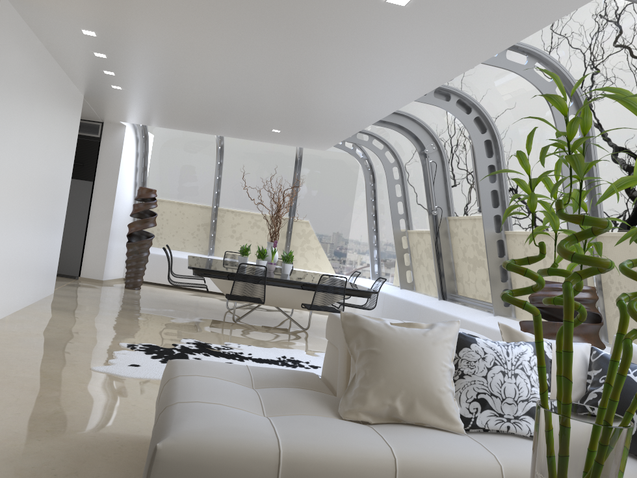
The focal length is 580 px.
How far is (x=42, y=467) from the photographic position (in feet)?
8.90

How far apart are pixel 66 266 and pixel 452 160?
7.06m

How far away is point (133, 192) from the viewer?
11339 mm

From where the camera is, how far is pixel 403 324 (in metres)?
2.90

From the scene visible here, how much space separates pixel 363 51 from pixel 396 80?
78cm

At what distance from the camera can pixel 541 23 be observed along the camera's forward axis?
3.83 m

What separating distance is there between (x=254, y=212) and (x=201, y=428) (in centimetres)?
951

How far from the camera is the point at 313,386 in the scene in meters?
3.12

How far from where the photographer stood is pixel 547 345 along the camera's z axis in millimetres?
2987

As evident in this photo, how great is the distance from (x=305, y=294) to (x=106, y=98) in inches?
159

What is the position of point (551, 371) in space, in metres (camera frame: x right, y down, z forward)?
(1.19, 0.68, 2.96)

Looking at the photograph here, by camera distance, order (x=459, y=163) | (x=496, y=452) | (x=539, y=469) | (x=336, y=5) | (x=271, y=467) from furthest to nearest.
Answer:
(x=459, y=163)
(x=336, y=5)
(x=496, y=452)
(x=271, y=467)
(x=539, y=469)

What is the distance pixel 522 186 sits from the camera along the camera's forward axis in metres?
1.43

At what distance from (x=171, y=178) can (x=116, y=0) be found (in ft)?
23.7

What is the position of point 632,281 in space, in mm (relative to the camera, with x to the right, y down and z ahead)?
(2684, 367, 4953)

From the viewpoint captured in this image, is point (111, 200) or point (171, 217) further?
point (171, 217)

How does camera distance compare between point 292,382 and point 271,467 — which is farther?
point 292,382

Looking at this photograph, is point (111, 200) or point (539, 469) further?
point (111, 200)

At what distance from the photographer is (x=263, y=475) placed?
6.85 feet

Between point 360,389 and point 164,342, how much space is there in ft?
12.7

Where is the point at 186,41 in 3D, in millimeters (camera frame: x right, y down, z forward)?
(-1198, -1798, 5240)

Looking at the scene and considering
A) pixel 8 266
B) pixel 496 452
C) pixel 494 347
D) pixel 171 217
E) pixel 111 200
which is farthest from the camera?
pixel 171 217

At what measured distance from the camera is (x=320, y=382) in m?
3.23
